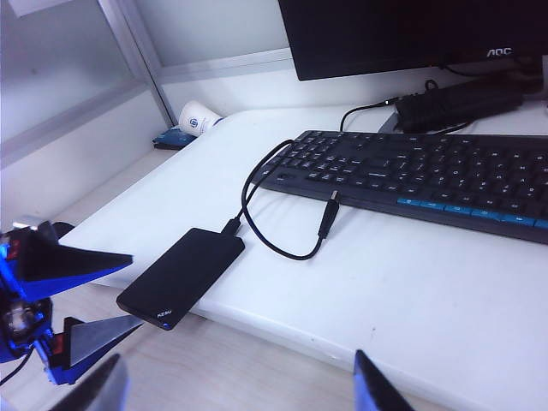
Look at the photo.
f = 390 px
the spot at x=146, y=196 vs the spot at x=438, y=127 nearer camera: The spot at x=438, y=127
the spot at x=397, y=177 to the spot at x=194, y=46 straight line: 58 centimetres
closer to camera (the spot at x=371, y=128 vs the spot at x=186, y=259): The spot at x=186, y=259
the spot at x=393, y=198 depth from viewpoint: 38 centimetres
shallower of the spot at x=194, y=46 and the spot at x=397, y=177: The spot at x=397, y=177
